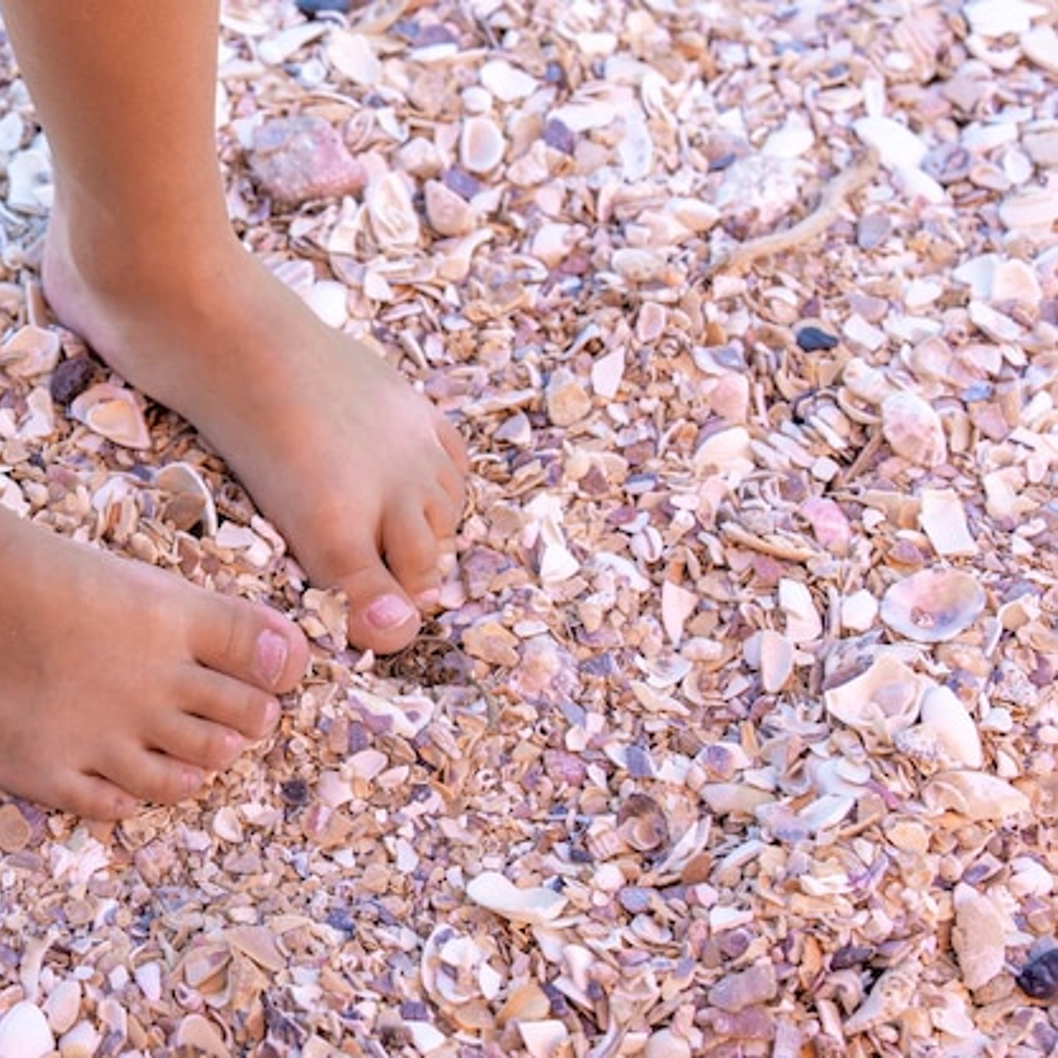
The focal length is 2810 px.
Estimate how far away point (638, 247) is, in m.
0.960
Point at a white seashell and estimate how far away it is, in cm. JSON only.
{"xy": [879, 698], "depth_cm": 83.7}
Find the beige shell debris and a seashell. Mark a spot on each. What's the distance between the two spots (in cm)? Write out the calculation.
Beige shell debris: at (932, 605), depth ≈ 86.3 cm
Seashell: at (975, 795), depth ≈ 81.4 cm
Gap across the image ≈ 5.4 cm
Depth gap = 86.3 - 81.4 = 4.9 cm
Total distance = sqrt(gap across the image^2 + depth gap^2) = sqrt(5.4^2 + 4.9^2) = 7.3 cm
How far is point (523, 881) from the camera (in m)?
0.810
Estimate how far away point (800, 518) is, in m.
0.892
